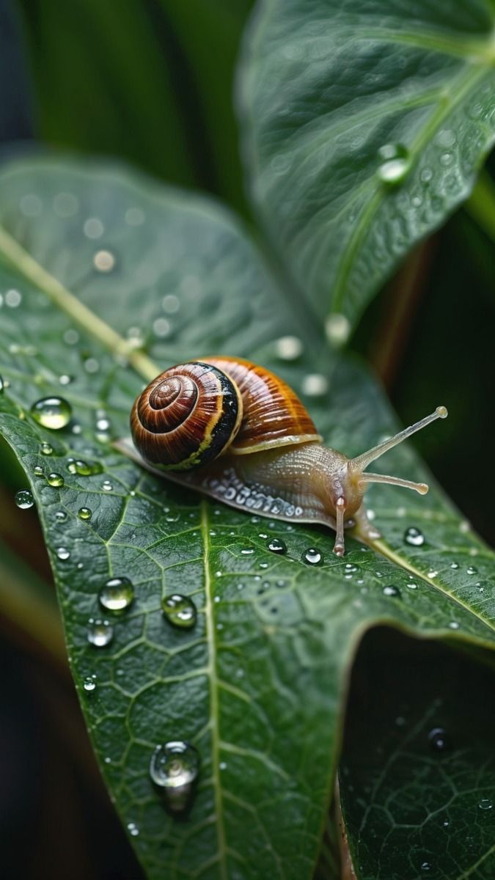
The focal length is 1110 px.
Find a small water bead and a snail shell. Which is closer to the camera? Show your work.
Small water bead: pixel (174, 771), depth ≈ 10.2 cm
Snail shell: pixel (217, 413), depth ≈ 12.8 cm
Comparison: 10.2 < 12.8
Closer: small water bead
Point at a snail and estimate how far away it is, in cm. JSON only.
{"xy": [255, 446], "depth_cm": 13.3}
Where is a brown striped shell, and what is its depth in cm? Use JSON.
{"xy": [265, 408], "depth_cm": 13.2}
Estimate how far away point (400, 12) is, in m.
0.14
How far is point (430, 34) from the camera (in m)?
0.14
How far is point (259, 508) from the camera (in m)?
0.13
